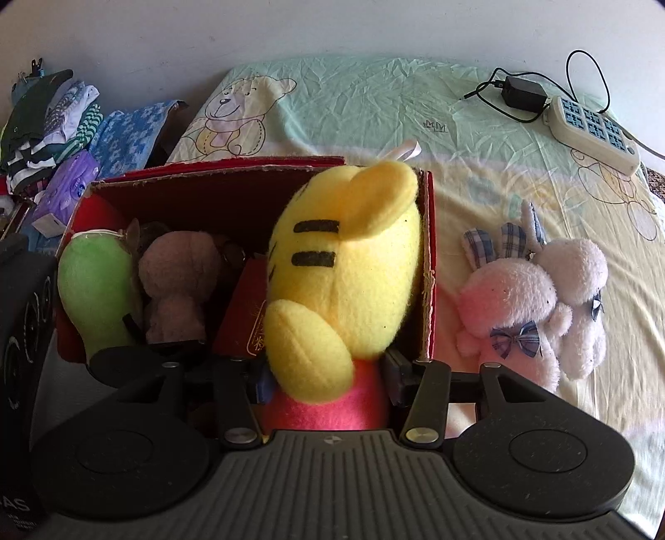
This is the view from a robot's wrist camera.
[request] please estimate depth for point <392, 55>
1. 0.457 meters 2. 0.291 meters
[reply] 1
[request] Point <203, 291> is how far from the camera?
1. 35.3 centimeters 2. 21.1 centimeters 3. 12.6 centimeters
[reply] 2
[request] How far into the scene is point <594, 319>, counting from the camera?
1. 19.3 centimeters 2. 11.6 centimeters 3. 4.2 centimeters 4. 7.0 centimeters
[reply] 1
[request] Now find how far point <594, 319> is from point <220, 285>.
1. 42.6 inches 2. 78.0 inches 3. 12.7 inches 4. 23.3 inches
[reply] 3
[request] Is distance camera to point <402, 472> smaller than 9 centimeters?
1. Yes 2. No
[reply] 1
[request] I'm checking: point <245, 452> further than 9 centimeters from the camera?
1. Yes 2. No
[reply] 2
